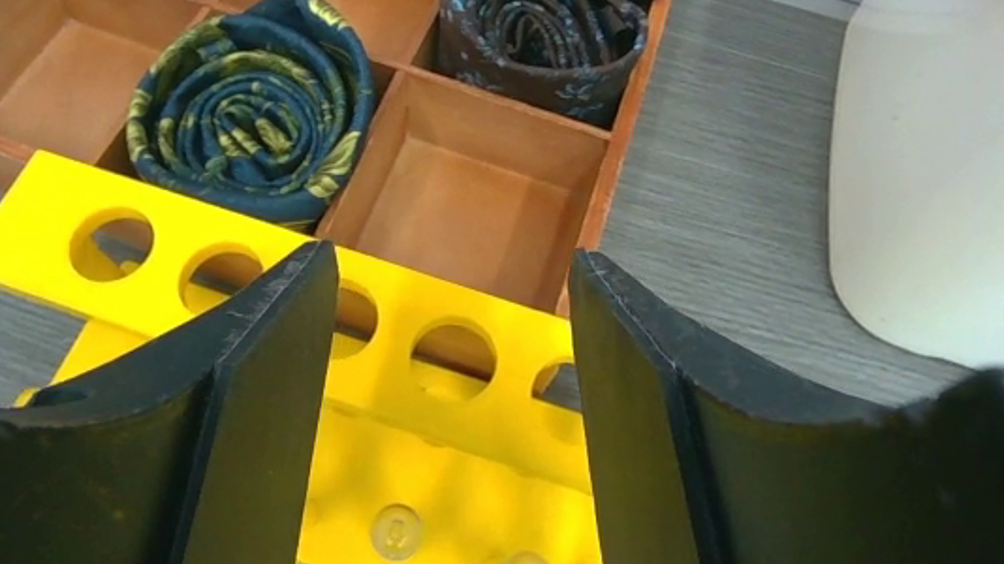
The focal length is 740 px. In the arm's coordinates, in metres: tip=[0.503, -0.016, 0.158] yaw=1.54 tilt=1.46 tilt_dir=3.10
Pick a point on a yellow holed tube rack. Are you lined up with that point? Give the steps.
Yellow holed tube rack: pixel (450, 504)
Where the gripper would land, going straight down: (437, 341)
Offset right in the image ≈ 0.009 m
Offset up in the image ≈ -0.027 m
Image right, in the arm's axes = (cos(yaw), sin(yaw)) = (cos(1.54), sin(1.54)) = (0.031, 1.000)
Image up, in the arm's axes = (-sin(yaw), cos(yaw)) = (-1.000, 0.031)
Move = offset right * image right + offset up * image up = 0.009 * (0.031, 1.000) + (-0.027) * (-1.000, 0.031) = (0.027, 0.008) m
New position = tip + move = (0.503, -0.016) + (0.027, 0.008) = (0.530, -0.008) m
Length of the move = sqrt(0.027^2 + 0.008^2) = 0.028 m
Lined up (within 0.02 m)? 0.028 >= 0.02, so no
